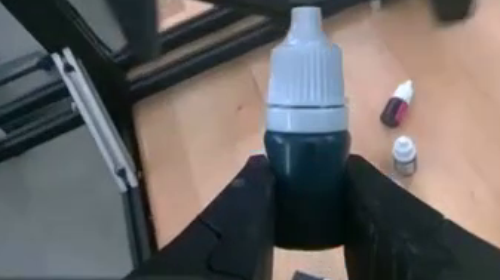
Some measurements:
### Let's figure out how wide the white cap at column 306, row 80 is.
14 millimeters

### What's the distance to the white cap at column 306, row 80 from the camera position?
94 millimeters

